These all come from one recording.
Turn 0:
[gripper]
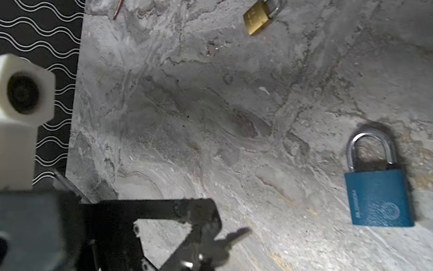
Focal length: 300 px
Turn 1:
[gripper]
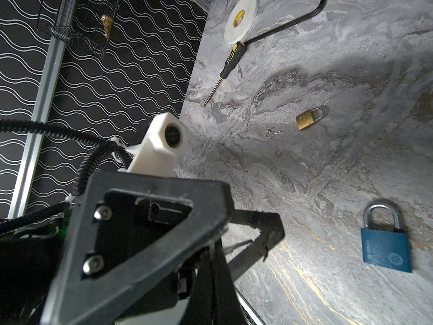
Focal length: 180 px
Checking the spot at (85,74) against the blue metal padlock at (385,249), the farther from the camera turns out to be the spot at (85,74).
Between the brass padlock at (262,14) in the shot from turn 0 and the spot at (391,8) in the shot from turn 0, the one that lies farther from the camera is the brass padlock at (262,14) in the shot from turn 0.
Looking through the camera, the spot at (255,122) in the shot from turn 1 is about 38.6 cm away.
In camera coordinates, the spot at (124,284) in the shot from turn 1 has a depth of 6.8 cm.
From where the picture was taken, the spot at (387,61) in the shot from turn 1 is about 23.1 cm away.
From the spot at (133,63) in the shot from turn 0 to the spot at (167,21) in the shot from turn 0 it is 10.2 cm.
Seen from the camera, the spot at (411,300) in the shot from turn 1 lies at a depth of 18.5 cm.
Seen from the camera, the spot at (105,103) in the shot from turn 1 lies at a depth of 59.8 cm.
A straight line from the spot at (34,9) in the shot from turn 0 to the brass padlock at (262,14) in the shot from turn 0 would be 58.3 cm long.
